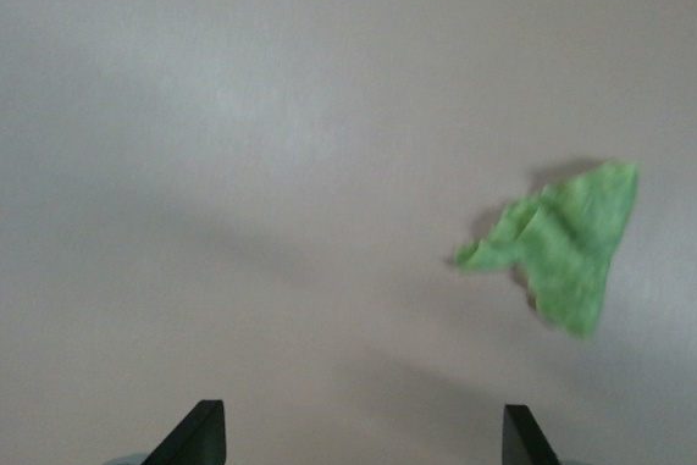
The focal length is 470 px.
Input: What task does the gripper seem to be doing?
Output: Probably picking up a leaf piece
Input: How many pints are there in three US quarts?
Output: There are six pints in three US quarts.
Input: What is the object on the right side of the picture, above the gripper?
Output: A piece of green leaf, like lettuce
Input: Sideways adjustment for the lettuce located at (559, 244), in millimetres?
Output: It comes to 115 mm to the right.
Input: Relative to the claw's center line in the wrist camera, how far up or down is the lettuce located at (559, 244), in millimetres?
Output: Jog 52 mm up.
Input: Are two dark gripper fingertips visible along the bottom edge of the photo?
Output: Yes, both are visible.
